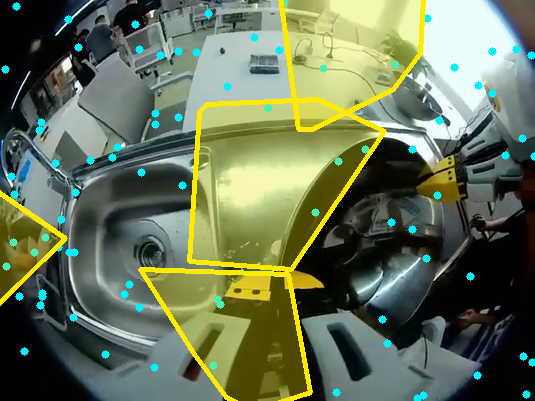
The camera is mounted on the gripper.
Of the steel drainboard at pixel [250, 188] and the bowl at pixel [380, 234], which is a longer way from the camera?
steel drainboard
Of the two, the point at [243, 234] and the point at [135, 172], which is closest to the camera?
point at [243, 234]
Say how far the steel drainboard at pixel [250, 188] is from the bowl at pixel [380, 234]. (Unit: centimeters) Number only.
20.5
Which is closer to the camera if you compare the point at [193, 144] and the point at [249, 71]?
point at [193, 144]
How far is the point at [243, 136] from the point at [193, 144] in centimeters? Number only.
10.4
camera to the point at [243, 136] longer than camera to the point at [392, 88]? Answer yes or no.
no
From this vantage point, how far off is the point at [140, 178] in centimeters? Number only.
31.5
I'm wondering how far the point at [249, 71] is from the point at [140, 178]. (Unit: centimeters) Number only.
51.4
